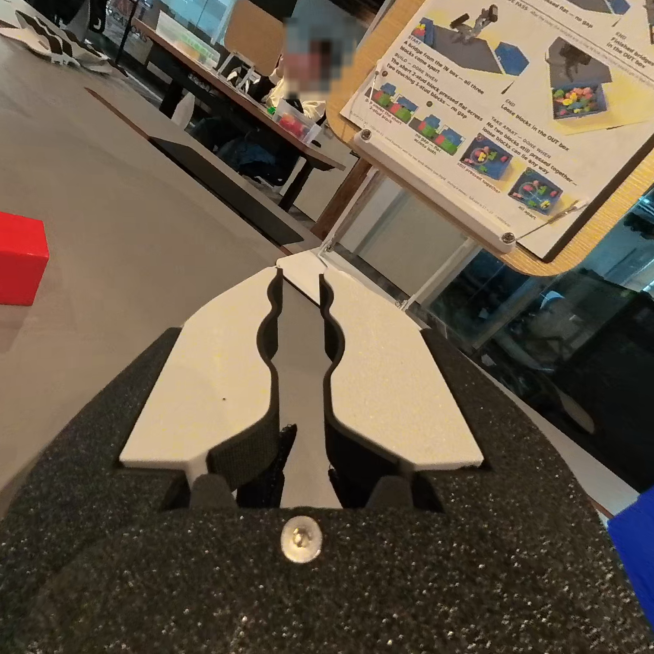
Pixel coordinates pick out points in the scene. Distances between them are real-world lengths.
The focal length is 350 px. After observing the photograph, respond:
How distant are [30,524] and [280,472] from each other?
0.141 meters

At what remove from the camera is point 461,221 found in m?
0.388

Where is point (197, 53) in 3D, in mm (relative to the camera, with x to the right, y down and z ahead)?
(-729, -1541, 1778)

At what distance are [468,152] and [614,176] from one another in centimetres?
14.8

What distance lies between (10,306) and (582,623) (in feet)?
0.709

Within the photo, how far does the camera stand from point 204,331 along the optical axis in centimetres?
9.1

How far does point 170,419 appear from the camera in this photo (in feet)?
0.227

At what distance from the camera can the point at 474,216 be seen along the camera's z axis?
373mm

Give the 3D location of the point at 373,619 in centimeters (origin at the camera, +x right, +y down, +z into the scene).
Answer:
(0.5, 3.4, 4.5)

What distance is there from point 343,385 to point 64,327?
0.161 meters

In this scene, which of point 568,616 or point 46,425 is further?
point 46,425

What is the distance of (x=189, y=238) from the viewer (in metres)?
0.312

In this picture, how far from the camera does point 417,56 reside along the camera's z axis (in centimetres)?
38.2

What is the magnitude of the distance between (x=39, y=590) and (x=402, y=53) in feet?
1.649

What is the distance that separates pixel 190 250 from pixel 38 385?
18.2 cm

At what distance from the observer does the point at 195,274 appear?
0.898 ft

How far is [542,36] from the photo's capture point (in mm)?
368

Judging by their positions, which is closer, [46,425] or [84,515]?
[84,515]

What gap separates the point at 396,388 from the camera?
7.9cm

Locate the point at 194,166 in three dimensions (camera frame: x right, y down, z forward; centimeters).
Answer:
(-19.6, -23.8, 48.1)
